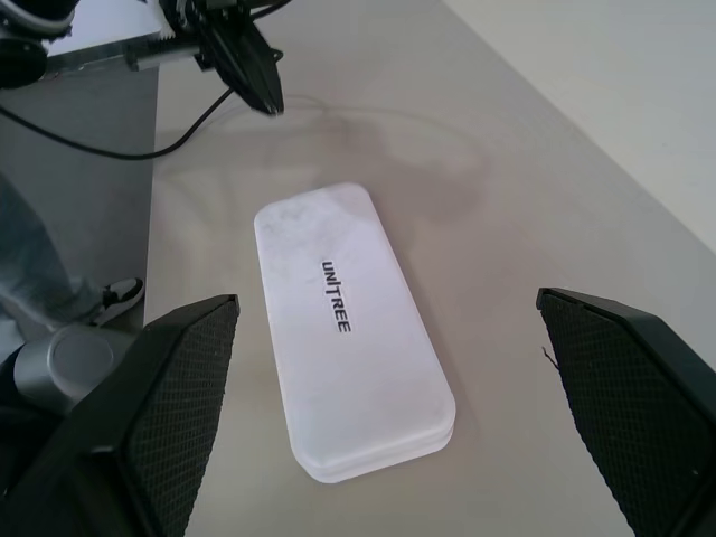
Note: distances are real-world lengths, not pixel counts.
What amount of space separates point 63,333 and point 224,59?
33.9cm

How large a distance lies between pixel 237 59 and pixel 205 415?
0.736 feet

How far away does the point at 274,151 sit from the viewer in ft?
1.359

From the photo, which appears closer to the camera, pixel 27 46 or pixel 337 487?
pixel 337 487

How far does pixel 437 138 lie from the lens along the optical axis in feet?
1.320

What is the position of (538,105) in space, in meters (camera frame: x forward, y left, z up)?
(0.424, -0.180, 0.157)

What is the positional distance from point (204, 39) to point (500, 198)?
0.772 feet

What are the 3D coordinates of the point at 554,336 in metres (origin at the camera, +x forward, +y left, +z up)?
(0.096, -0.044, -0.015)

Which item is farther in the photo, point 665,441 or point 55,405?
point 55,405

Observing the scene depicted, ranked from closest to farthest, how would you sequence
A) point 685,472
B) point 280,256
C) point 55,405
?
1. point 685,472
2. point 280,256
3. point 55,405

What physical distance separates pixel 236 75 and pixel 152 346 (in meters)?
0.217

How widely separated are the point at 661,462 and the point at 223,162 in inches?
16.07

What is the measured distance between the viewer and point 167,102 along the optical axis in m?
0.484

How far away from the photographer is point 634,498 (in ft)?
0.224

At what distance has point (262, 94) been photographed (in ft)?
0.808

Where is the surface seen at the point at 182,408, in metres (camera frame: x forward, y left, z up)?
(0.069, 0.027, -0.022)

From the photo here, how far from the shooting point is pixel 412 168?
0.378 metres

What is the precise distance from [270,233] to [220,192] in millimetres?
85

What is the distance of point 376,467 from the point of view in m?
0.236

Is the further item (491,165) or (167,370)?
(491,165)

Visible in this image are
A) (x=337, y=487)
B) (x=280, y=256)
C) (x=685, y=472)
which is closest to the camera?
(x=685, y=472)

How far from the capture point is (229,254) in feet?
1.122

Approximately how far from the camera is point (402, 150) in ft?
1.300
